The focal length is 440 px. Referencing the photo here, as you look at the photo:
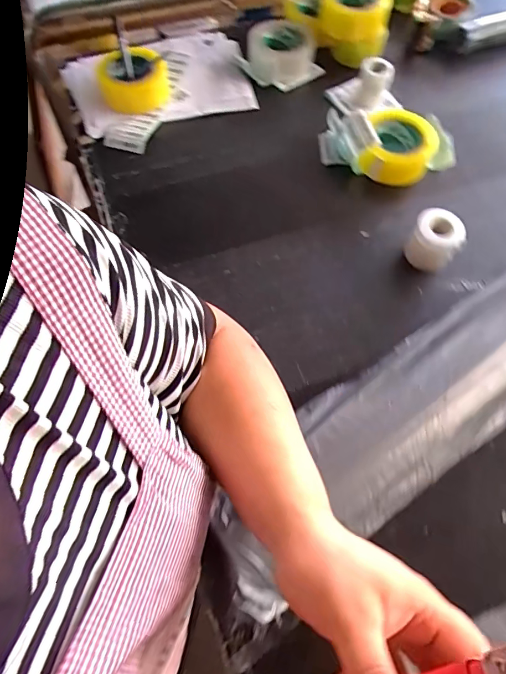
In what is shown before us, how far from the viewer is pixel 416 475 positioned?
46.7 cm

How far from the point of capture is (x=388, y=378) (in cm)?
51.6

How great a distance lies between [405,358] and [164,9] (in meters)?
0.835

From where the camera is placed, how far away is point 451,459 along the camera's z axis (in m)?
0.482

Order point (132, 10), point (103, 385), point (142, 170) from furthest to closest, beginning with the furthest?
point (132, 10)
point (142, 170)
point (103, 385)

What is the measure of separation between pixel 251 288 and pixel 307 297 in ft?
0.277

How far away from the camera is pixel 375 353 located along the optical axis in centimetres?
58.0

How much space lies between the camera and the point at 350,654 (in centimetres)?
23.7

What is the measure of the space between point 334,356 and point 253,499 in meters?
0.308

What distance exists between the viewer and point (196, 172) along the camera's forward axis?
0.763m

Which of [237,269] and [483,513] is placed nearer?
[483,513]

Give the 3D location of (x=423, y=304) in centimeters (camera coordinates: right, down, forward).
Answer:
(24.6, -4.8, 63.7)

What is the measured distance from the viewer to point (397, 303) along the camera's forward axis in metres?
0.639

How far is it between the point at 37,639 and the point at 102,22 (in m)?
0.965

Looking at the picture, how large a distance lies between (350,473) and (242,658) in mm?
225

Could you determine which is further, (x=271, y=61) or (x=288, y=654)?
(x=271, y=61)

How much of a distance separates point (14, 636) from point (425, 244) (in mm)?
625

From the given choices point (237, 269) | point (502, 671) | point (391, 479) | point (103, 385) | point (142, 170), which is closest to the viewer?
point (502, 671)

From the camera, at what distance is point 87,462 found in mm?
242

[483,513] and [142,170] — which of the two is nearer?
[483,513]

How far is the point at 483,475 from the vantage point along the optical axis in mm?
541

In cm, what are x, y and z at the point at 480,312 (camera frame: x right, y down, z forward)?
(30.2, -3.2, 58.7)

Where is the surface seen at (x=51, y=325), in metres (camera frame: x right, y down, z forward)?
(-0.108, -0.006, 0.236)
